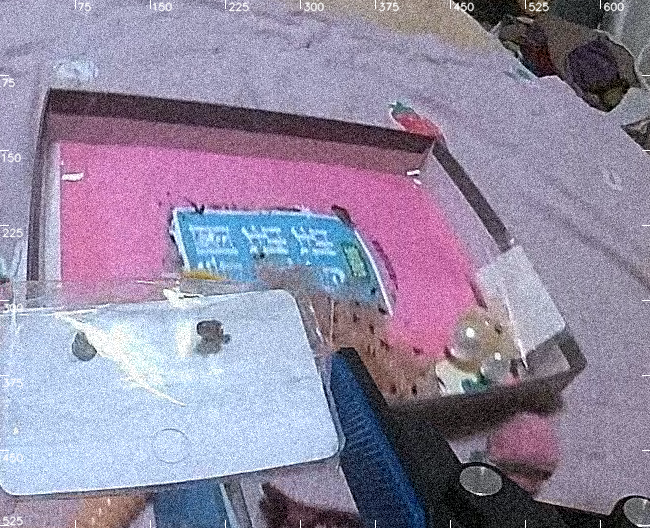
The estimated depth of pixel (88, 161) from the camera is three hundred fifty millimetres.
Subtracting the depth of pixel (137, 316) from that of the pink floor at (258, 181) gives two hundred eighty-six millimetres.
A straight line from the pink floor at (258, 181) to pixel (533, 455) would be two hundred forty-seven millimetres long.
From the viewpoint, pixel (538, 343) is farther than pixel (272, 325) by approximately two hundred thirty-three millimetres.
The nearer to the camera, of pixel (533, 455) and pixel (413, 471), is pixel (413, 471).
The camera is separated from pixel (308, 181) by four hundred twenty-three millimetres.
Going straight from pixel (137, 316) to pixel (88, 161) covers two hundred sixty-nine millimetres.
